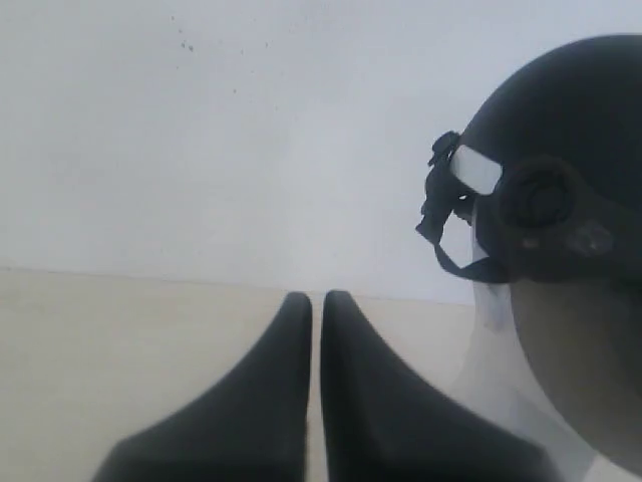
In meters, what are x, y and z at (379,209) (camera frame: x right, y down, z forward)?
(0.095, -0.014, 0.779)

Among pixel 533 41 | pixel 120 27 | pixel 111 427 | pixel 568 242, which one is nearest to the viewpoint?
pixel 568 242

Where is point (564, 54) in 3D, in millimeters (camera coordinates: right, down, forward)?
(146, -97, 297)

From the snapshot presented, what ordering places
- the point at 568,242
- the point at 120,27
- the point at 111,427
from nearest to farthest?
the point at 568,242, the point at 111,427, the point at 120,27

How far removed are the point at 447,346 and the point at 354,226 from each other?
8.95 inches

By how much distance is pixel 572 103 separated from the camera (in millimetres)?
269

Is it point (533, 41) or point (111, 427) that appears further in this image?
point (533, 41)

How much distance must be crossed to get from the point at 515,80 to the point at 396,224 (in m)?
0.498

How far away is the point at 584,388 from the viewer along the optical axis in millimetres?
251

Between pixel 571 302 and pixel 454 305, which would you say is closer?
pixel 571 302

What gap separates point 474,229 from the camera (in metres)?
0.287

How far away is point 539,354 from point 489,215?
0.253ft

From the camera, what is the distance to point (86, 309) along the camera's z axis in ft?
1.936

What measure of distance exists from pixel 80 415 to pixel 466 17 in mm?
667

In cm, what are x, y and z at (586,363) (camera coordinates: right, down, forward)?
(13.3, 7.2, 24.9)

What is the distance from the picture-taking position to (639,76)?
0.256m

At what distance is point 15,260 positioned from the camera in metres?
0.629

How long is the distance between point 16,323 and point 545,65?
552 mm

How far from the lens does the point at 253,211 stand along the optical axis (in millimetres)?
708

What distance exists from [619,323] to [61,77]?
587 millimetres

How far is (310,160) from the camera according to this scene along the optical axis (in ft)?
2.315

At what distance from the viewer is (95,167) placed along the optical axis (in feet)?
2.023

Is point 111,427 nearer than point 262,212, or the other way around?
point 111,427
